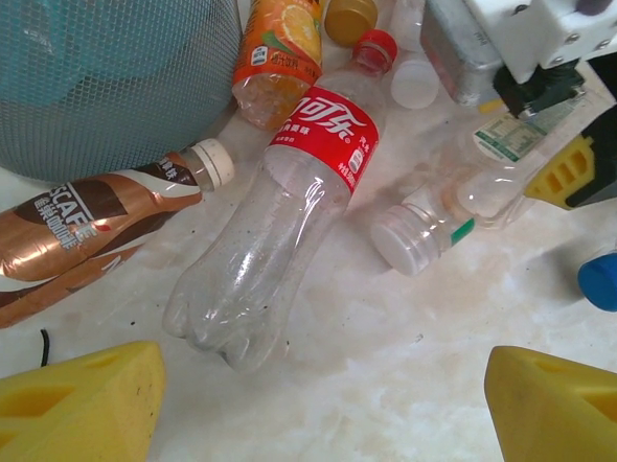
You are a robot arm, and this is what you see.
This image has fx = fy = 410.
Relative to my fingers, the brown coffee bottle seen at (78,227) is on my left.
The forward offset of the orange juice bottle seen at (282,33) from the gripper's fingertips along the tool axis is 22.5 cm.
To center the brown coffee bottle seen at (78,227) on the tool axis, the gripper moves 13.3 cm to the left and 3.1 cm down.
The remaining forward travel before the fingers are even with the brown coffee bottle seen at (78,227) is 12.5 cm.
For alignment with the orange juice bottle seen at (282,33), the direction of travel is left.
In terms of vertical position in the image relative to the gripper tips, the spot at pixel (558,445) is further down.
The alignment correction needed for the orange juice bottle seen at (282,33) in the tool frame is 2.9 cm to the left and 6.0 cm up.
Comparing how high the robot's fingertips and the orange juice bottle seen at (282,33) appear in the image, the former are lower.
